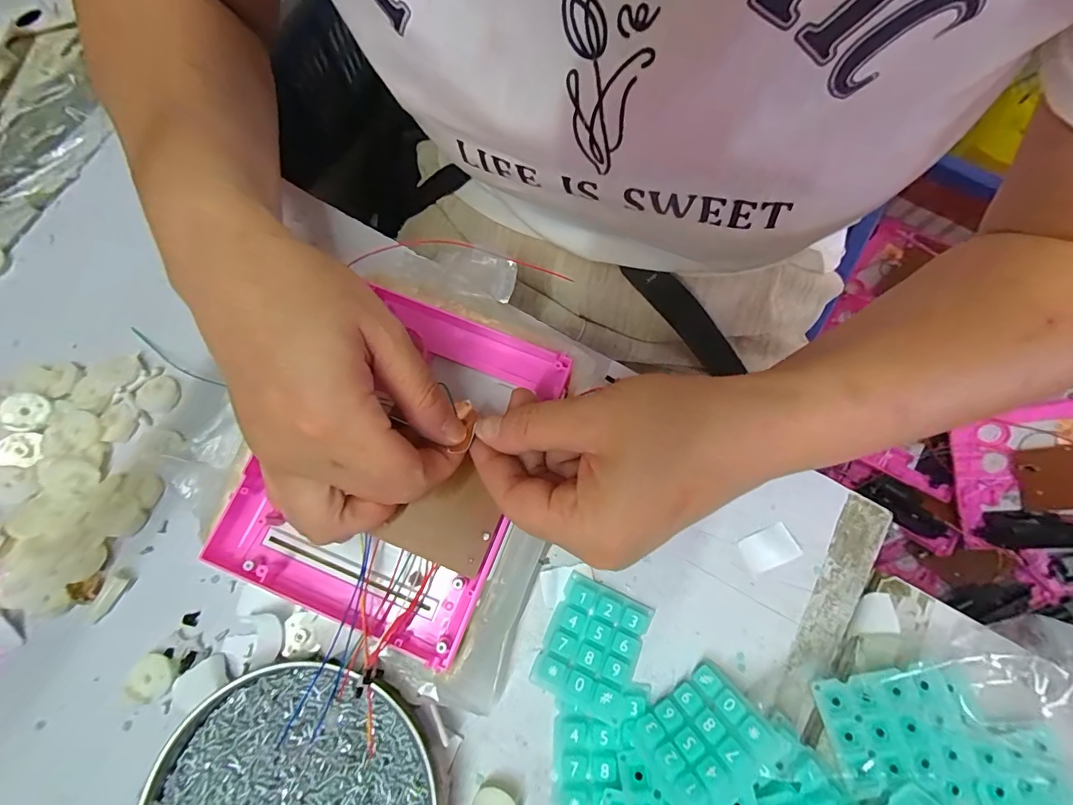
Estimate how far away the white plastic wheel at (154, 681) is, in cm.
25.2
